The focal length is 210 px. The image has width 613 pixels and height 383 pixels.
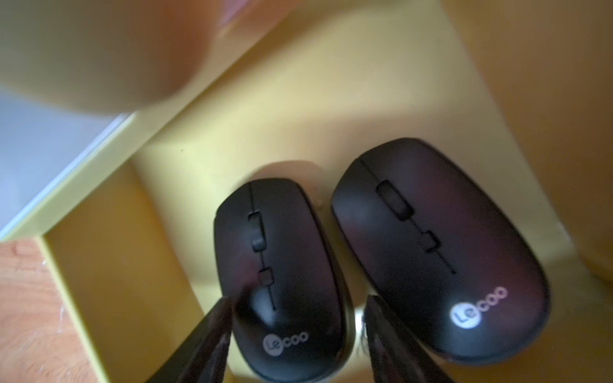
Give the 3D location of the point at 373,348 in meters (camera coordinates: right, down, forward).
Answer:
(0.031, 0.063, 0.090)

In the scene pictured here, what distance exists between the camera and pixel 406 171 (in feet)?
0.294

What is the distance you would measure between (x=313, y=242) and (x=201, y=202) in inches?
3.25

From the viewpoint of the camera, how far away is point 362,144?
0.383 ft

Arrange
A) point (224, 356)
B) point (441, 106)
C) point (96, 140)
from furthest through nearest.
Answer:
point (441, 106), point (224, 356), point (96, 140)

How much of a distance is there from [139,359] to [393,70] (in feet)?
0.581

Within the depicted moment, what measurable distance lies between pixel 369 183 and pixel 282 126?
0.060 meters

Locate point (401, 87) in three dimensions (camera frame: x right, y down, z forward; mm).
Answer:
(53, -49, 112)

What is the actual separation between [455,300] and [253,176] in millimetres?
108

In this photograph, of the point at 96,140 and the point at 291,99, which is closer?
the point at 96,140

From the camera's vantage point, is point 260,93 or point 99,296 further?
point 260,93

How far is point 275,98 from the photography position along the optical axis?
0.124 m

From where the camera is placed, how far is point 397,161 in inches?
3.61

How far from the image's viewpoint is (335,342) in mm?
85

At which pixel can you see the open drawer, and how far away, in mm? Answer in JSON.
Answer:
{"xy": [298, 99], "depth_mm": 122}

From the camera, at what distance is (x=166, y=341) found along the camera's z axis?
10.9 cm

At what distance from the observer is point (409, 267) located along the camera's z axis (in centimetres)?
8.4

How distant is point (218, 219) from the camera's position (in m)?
0.103
